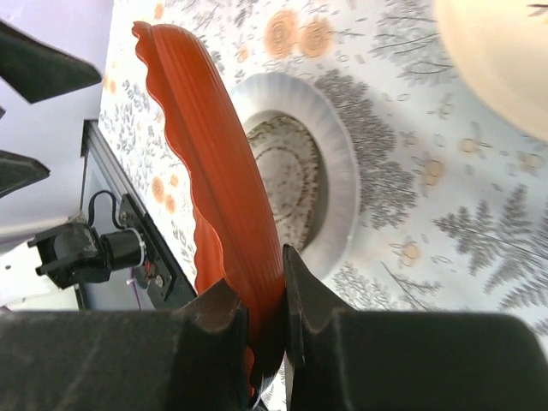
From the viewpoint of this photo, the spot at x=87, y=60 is 23.2 inches away.
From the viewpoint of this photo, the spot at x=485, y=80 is 6.4 inches away.
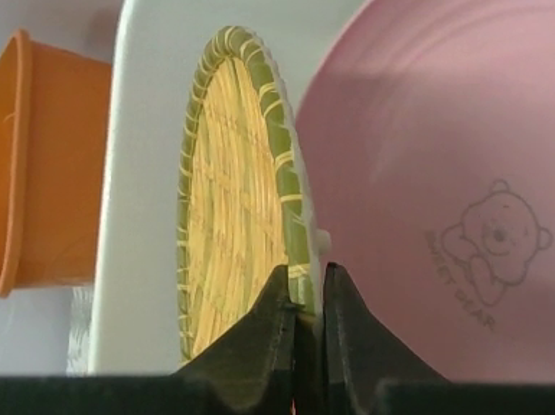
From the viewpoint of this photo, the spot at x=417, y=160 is 8.5 inches away.
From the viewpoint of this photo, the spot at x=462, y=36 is 7.6 inches away.
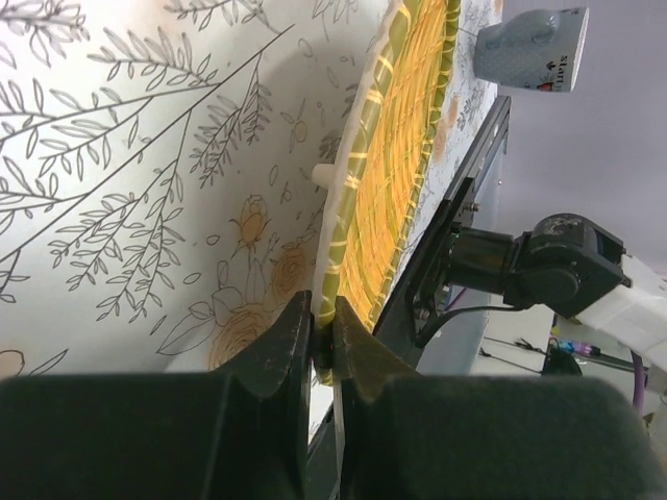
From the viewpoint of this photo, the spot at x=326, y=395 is 10.0 inches away.
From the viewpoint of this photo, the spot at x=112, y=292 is 4.6 inches away.
